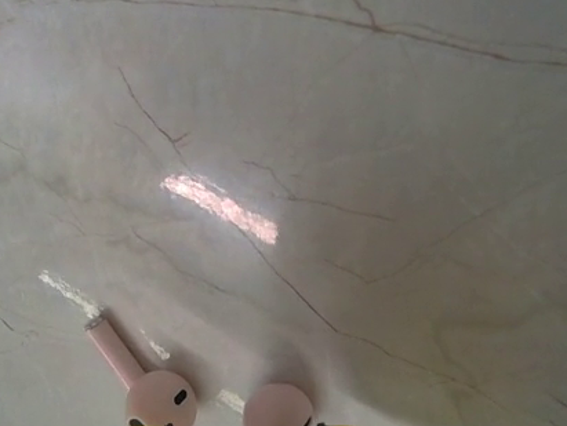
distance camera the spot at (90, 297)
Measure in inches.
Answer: 5 in
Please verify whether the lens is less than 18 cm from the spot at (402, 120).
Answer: yes
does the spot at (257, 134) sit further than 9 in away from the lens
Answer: no
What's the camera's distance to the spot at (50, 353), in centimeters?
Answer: 13 cm
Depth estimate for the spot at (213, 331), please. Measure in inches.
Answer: 4 in
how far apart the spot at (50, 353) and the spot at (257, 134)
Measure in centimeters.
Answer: 8 cm
